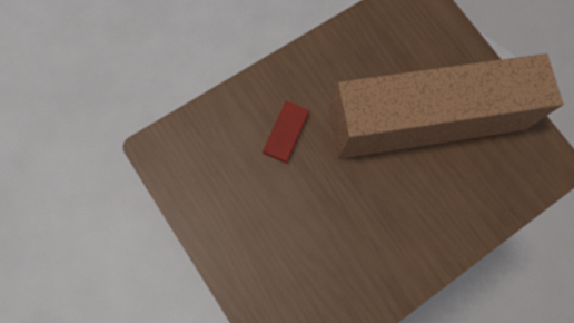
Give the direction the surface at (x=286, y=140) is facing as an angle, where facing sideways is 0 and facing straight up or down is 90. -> ~90°
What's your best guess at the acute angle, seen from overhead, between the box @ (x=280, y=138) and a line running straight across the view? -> ~67°
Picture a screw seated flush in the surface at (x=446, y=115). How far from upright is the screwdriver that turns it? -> ~2°
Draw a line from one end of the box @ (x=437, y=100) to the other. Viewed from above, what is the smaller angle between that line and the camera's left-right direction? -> ~10°
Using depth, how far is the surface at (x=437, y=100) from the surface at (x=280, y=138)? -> ~13.5 centimetres
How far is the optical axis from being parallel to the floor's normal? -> ~14°
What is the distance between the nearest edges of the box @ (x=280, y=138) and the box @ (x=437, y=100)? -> ~1.7 centimetres
